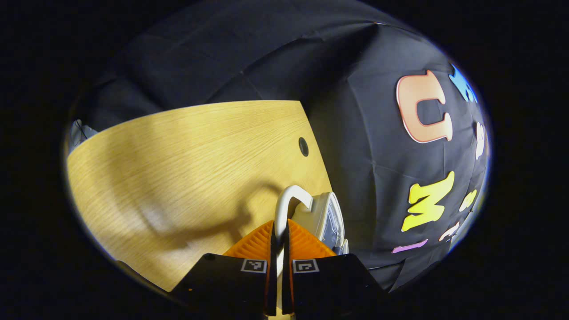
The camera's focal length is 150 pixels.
<question>How far from pixel <250, 120> is pixel <253, 242>, in cm?</question>
<answer>About 18.9 cm.</answer>
<question>how far pixel <214, 145> from pixel <170, 99>
[cm]</question>
<answer>About 52.7 cm.</answer>
<question>Distance of pixel <303, 118> relative to pixel <215, 83>, in cm?</question>
<answer>About 39.4 cm.</answer>
<question>Under 30 cm from the camera, pixel <215, 83>?</question>
<answer>Nope.</answer>
